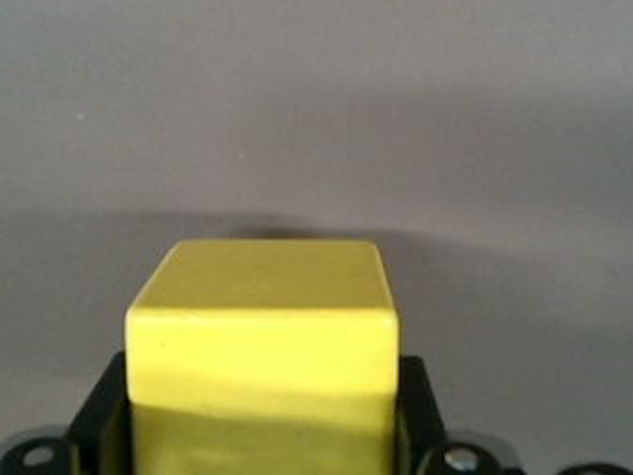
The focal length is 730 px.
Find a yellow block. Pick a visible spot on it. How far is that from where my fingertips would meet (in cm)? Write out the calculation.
Where the fingertips would meet: at (273, 396), depth ≈ 16.4 cm
Yellow block: at (264, 343), depth ≈ 13.5 cm
Ahead = object depth - fingertip depth = 13.5 - 16.4 = -2.9 cm
Right of the fingertips ≈ 0.0 cm
Down from the fingertips ≈ -2.0 cm
Distance = √(ahead² + right² + down²) = √((-2.9)² + 0.0² + (-2.0)²) = 3.5 cm
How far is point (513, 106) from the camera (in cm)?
20.0
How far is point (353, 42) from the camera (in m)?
0.20
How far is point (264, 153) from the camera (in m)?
0.20
